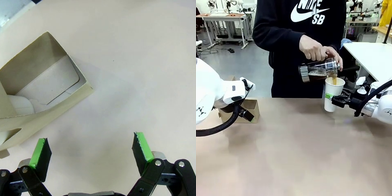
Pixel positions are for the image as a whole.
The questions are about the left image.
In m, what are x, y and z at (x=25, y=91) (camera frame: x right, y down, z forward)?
(-0.136, -0.013, 0.256)

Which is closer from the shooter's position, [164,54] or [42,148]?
[42,148]

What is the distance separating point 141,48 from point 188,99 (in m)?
0.125

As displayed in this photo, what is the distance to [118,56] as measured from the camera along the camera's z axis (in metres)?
0.249

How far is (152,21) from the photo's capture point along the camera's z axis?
0.250 metres

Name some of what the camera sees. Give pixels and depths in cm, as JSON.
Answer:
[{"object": "carrier", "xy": [40, 81], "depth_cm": 25.5}]

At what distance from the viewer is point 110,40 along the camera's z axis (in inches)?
9.95

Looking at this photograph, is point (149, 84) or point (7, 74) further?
point (149, 84)

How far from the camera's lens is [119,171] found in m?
0.230

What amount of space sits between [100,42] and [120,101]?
11.1cm

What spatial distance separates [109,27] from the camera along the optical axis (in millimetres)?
255

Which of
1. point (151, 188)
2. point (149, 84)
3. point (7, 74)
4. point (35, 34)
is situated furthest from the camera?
point (35, 34)

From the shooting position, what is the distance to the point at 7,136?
159 mm

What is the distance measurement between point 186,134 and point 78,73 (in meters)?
0.220

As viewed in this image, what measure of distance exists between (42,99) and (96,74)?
0.341 ft

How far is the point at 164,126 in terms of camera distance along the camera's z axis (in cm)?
23.1

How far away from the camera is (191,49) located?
0.239 metres

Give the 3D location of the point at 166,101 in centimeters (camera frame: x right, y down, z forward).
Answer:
(11.8, 0.6, 23.5)
